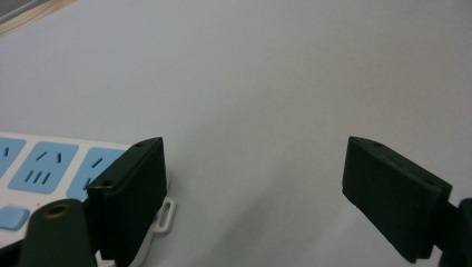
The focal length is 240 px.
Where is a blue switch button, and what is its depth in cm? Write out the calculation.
Position in the image: (13, 214)
Edges: (15, 207), (15, 229)
Size in the image = 229 − 207 = 22 px
Physical size ≈ 1.3 cm
Distance from the camera = focal length × physical size ÷ size in the image = 240 × 1.3 ÷ 22 = 14.2 cm
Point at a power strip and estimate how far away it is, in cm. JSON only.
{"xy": [51, 166], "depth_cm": 15.4}
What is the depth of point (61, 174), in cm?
15.0
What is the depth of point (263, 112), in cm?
19.7
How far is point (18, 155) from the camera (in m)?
0.162
